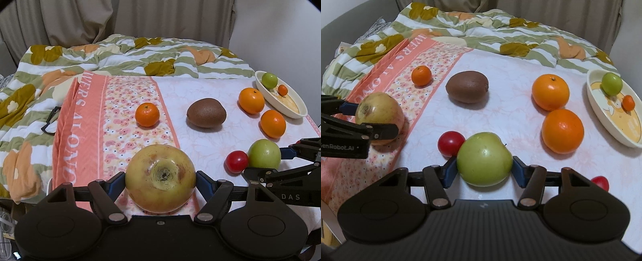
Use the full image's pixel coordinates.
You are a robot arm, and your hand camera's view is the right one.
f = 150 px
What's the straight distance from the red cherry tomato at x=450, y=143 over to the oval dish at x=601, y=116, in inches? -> 8.9
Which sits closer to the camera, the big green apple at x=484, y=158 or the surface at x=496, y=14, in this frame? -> big green apple at x=484, y=158
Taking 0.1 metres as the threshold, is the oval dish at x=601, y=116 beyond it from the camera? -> Yes.
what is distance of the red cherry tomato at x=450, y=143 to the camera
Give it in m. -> 0.158
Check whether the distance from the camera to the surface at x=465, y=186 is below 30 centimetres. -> Yes.
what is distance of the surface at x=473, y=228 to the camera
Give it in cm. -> 4.2
